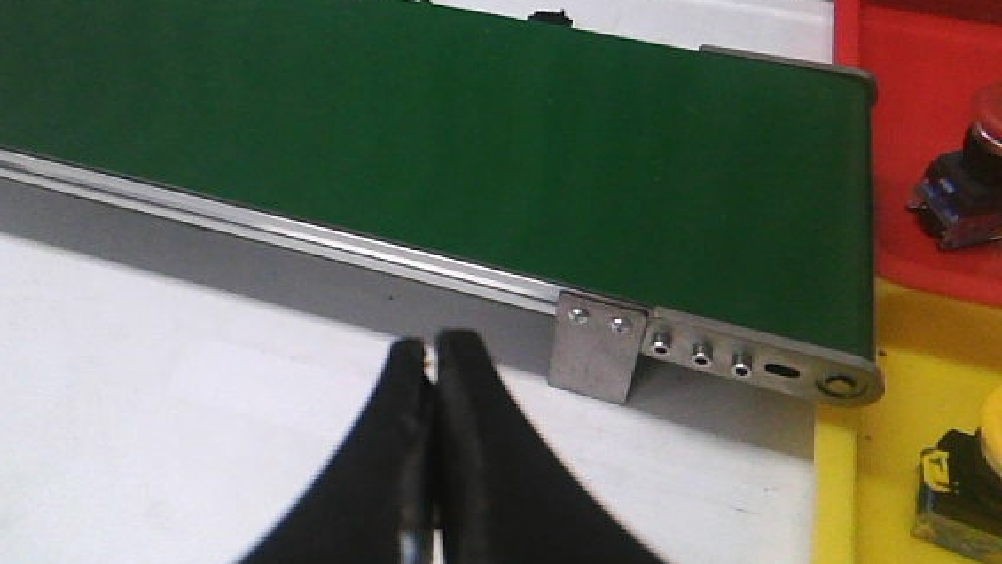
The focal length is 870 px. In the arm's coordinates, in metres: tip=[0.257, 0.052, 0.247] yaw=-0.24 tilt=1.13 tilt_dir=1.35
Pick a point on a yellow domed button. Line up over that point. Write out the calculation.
Yellow domed button: pixel (992, 408)
Going straight down, the gripper lands: below the image
Gap right in the image: about 0.170 m
Gap up in the image: about 0.084 m
Image right, in the arm's axes = (cos(yaw), sin(yaw)) = (cos(-0.24), sin(-0.24)) = (0.971, -0.238)
Image up, in the arm's axes = (-sin(yaw), cos(yaw)) = (0.238, 0.971)
Move = gap right * image right + gap up * image up = 0.170 * (0.971, -0.238) + 0.084 * (0.238, 0.971) = (0.185, 0.041) m
Goal = tip + move = (0.257, 0.052) + (0.185, 0.041) = (0.442, 0.093) m
Distance to move = sqrt(0.185^2 + 0.041^2) = 0.189 m
Lined up to begin with (within 0.02 m)? 0.189 >= 0.02, so no
